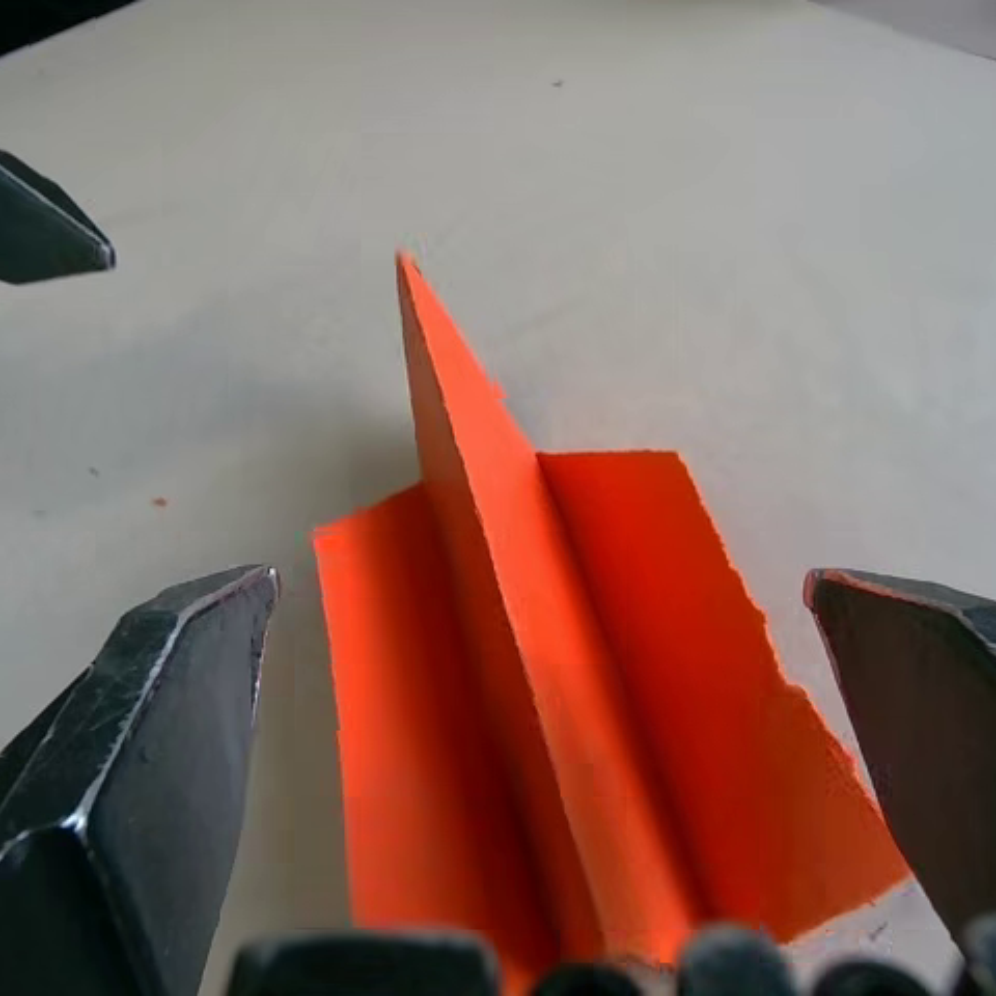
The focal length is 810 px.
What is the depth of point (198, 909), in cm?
7.1
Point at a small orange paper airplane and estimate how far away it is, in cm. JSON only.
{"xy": [588, 768], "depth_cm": 11.0}
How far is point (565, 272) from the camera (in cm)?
23.5
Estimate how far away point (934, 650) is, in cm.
7.7
